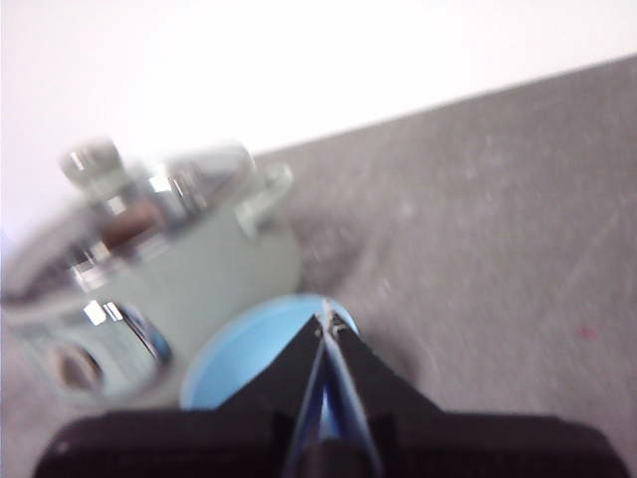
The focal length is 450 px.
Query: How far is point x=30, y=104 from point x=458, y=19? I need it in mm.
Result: 950 mm
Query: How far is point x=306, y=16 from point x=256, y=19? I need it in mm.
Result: 92 mm
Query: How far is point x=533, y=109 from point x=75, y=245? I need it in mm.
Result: 590 mm
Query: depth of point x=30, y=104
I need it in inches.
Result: Its depth is about 40.8 in.
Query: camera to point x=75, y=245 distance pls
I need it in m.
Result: 0.444 m or so.
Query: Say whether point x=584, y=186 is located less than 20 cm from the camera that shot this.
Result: no
